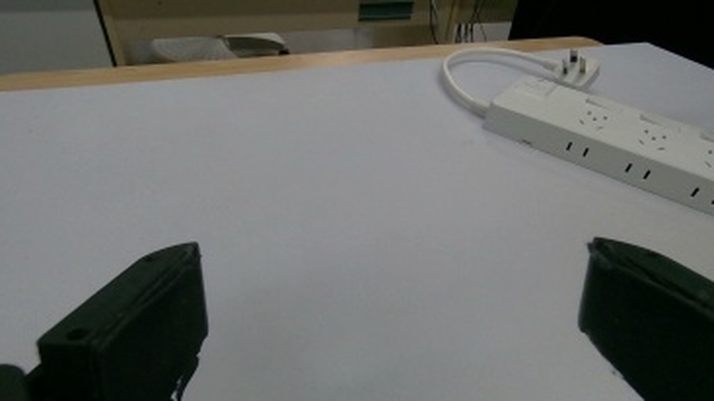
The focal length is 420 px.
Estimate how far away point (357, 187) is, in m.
0.285
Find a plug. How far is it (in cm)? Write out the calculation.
Pixel: (576, 72)
Edge pixels: (561, 63), (594, 78)
Size in the image = sqrt((594 - 561)^2 + (78 - 63)^2) = 36 px
Physical size ≈ 3.6 cm
Depth = focal length * physical size / size in the image = 420 * 3.6 / 36 = 42.0 cm
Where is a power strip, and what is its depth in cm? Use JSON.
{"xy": [646, 150], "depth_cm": 30.5}
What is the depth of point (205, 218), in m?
0.251
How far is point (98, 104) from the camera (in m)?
0.346
